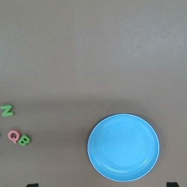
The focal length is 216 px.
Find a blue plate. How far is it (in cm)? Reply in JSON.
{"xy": [124, 148], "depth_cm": 61.6}
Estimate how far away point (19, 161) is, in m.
0.631
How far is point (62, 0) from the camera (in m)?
0.545
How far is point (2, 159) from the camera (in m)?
0.631
